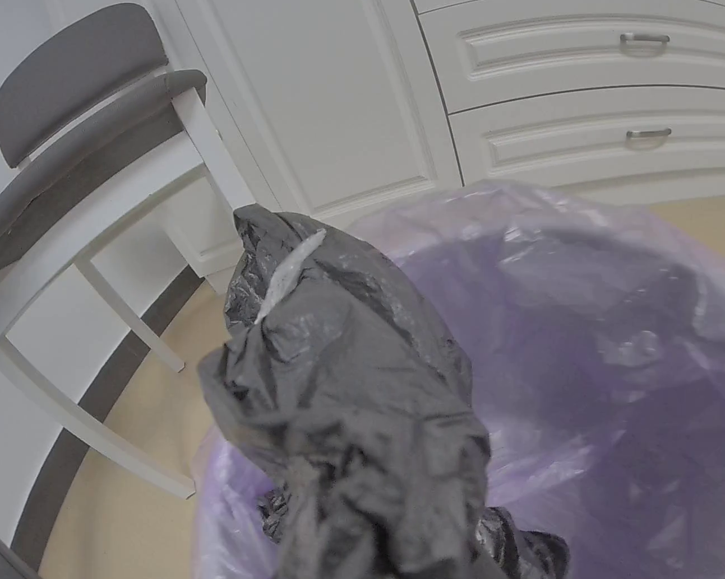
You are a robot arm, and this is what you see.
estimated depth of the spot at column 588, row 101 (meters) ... 0.382
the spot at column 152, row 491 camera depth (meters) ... 0.382
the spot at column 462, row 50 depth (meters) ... 0.393
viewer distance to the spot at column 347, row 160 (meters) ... 0.564
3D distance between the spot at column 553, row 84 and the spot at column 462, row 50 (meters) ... 0.169
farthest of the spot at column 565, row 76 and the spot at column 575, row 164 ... spot at column 575, row 164
